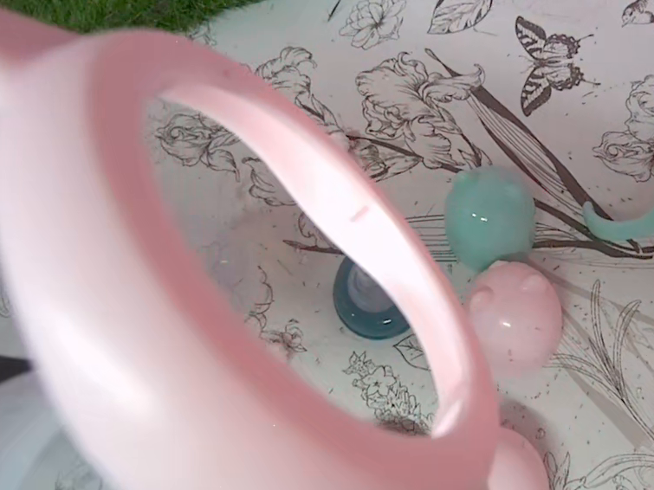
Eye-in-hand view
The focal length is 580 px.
Question: Depth reading at the spot at pixel x=489, y=295?
Answer: 35.5 cm

Question: Need depth of the spot at pixel x=201, y=4 from the camera.
Answer: 56.1 cm

Question: Please tell me the depth of the spot at pixel x=499, y=61 as seen from the camera.
Answer: 47.4 cm

